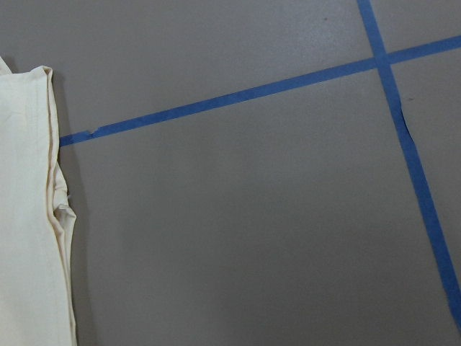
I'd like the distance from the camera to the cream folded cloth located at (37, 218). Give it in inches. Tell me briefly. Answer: 11.6 in or so.
